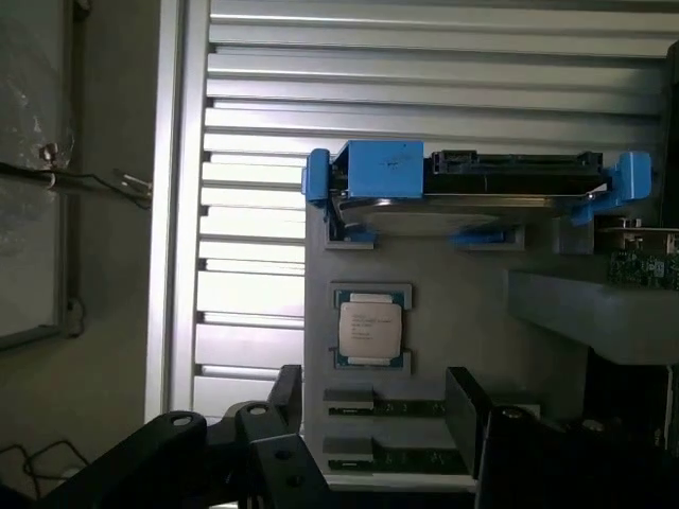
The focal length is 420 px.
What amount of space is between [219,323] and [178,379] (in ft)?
0.170

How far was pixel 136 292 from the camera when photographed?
1.143 metres

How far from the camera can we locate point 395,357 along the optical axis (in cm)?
28.6

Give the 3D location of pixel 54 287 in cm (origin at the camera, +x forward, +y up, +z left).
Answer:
(106.1, -7.3, 72.9)

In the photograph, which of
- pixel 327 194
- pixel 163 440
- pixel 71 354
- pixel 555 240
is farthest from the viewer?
pixel 71 354

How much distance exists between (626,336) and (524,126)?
18.9cm

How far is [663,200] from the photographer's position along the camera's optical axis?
277 mm

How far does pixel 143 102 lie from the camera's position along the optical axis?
3.668 feet

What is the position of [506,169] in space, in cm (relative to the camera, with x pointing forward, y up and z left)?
(14.7, 3.2, -5.9)

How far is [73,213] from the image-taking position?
1.134 meters

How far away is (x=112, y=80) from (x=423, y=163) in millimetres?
1252

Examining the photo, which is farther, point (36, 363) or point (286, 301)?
point (36, 363)

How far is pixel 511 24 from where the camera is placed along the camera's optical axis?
0.296 m

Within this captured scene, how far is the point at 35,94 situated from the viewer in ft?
3.261

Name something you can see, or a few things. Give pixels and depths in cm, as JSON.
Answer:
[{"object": "cpu", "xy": [370, 327], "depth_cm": 28.4}]

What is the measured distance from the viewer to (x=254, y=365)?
1.014 ft

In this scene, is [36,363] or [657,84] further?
[36,363]

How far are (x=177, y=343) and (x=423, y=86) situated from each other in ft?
0.859
